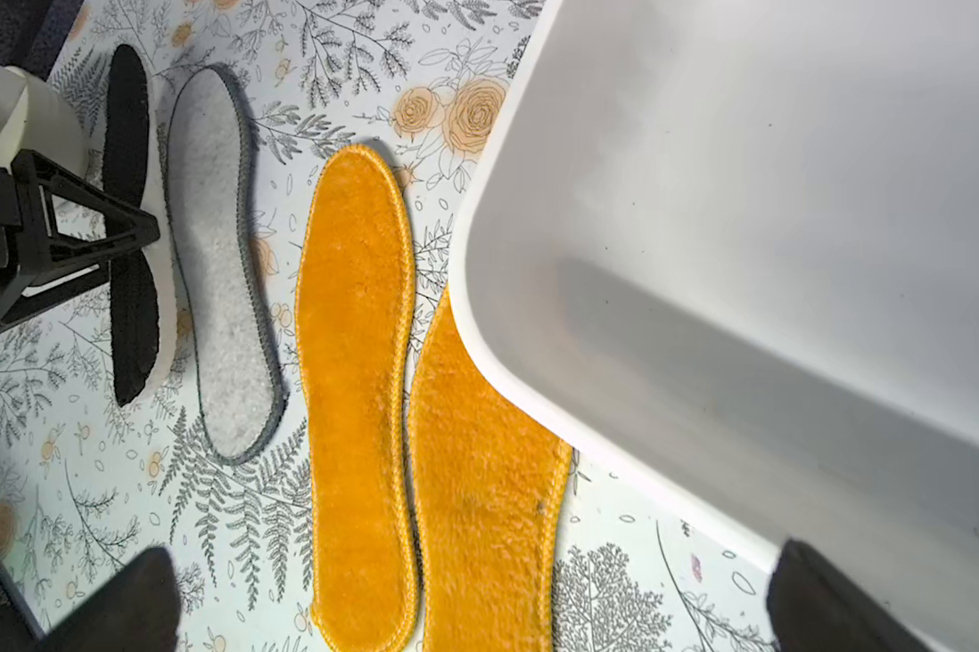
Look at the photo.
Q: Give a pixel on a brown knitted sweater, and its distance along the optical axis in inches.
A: I can't tell, because I don't see any brown knitted sweater.
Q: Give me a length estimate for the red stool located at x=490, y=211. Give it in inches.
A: This photo doesn't show any red stool.
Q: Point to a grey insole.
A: x=221, y=256
